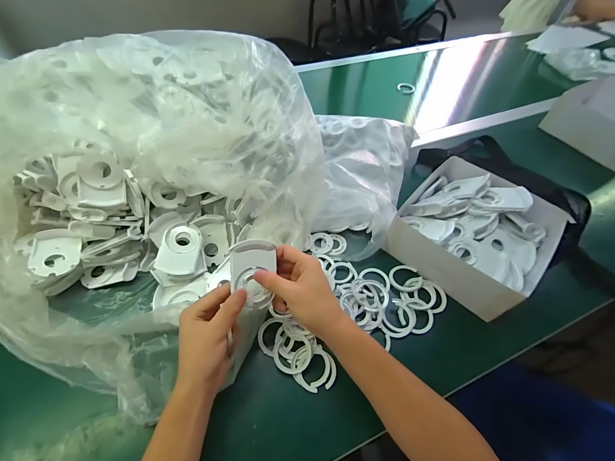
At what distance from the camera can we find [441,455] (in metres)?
0.305

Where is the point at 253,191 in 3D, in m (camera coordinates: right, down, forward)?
(-0.083, -0.060, 0.442)

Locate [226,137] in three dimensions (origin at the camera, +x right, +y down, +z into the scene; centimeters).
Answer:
(-12.4, -14.2, 43.6)

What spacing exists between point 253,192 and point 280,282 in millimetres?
164

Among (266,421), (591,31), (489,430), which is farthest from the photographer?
(591,31)

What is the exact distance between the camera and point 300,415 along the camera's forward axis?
0.361 m

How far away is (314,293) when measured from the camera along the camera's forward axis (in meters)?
0.344

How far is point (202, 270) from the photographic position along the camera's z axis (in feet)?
1.491

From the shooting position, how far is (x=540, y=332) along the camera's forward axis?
45.9cm

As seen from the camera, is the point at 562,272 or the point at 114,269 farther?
the point at 562,272

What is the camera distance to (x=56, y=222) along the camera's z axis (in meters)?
0.453

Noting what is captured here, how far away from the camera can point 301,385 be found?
378 mm

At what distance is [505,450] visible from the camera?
1002 mm

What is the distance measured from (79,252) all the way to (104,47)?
0.347 meters

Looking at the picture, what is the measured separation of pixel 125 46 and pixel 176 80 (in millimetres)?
103

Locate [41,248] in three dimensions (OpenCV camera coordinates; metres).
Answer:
(-0.397, 0.026, 0.425)

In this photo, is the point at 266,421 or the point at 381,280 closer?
the point at 266,421

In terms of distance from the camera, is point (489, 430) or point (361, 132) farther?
point (489, 430)

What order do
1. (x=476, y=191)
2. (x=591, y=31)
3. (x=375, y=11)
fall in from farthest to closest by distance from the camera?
(x=375, y=11) > (x=591, y=31) > (x=476, y=191)

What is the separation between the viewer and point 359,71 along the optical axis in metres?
2.382

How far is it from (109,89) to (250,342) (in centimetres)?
44.5

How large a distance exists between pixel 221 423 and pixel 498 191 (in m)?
0.554

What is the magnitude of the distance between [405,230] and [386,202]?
0.072m
